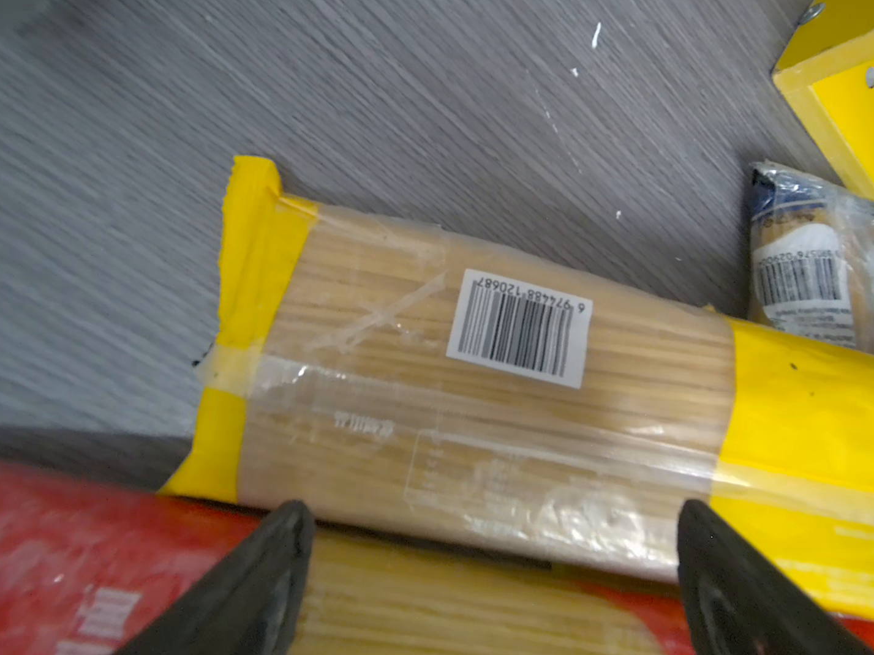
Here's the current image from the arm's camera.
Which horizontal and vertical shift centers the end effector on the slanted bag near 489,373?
right 1mm and up 19mm
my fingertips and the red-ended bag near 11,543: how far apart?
104mm
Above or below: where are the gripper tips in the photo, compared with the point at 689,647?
above
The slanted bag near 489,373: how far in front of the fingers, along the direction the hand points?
30mm
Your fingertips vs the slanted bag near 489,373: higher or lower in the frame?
lower
